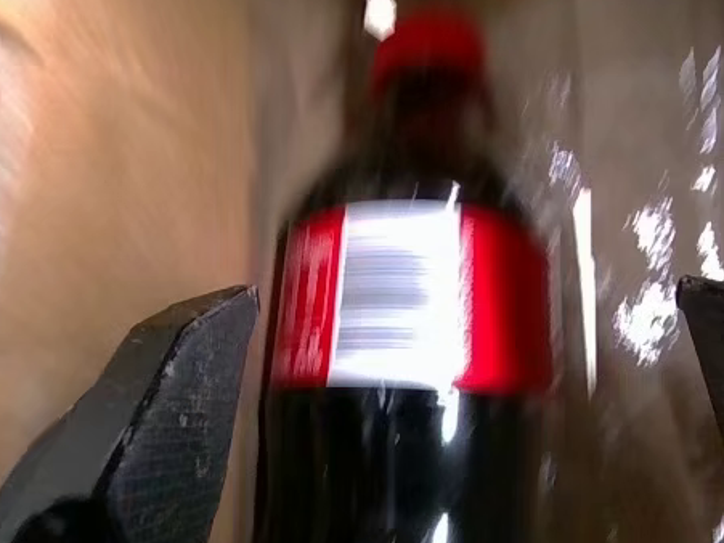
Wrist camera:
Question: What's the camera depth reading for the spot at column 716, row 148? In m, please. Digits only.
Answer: 0.149

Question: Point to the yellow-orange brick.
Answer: yellow-orange brick not visible

